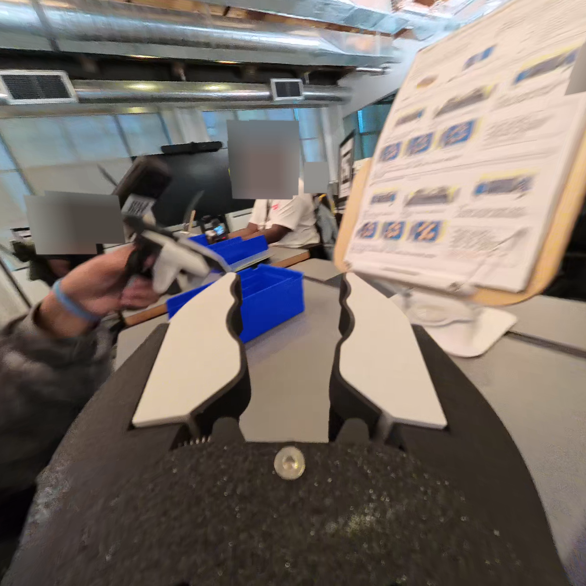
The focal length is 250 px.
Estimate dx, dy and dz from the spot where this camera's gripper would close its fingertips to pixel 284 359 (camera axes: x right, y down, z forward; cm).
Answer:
(-1.6, 13.5, 31.9)

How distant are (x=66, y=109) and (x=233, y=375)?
18.363 feet

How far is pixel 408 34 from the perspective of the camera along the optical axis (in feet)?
13.66

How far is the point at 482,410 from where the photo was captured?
2.50 inches

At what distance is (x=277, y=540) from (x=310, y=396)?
348 millimetres

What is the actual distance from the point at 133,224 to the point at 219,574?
344 mm

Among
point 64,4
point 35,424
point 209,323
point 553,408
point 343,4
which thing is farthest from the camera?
point 343,4

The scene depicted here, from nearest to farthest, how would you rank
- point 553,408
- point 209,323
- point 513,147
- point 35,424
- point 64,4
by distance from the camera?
point 209,323 → point 553,408 → point 513,147 → point 35,424 → point 64,4

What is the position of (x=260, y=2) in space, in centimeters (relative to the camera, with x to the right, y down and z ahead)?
(-33.3, -298.1, 252.1)

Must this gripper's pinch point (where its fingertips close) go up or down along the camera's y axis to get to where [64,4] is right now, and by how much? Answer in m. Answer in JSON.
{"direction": "up", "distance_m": 2.501}

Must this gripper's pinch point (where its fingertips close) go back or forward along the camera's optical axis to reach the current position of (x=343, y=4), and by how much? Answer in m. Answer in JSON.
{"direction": "forward", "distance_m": 2.669}

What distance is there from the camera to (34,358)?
31.7 centimetres

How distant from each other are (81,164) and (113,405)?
18.717 ft

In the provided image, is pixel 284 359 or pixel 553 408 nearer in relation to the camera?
pixel 553 408

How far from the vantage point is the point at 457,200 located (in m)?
0.34

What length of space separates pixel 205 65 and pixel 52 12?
247.4 cm

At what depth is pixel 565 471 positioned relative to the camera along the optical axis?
0.736 ft

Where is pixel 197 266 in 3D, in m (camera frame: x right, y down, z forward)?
(-0.110, -0.031, 0.282)

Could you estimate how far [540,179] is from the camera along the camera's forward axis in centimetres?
27.7

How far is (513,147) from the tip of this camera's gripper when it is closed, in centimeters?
35.7

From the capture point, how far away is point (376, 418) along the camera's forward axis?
0.06 meters

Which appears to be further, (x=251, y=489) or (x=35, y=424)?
(x=35, y=424)

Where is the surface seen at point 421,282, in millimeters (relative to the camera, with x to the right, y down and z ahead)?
(183, -15, 350)

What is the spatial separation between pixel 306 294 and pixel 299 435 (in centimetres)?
45.3

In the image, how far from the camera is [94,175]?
13.692 feet

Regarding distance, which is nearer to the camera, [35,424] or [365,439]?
[365,439]

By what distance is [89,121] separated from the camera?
4.00m
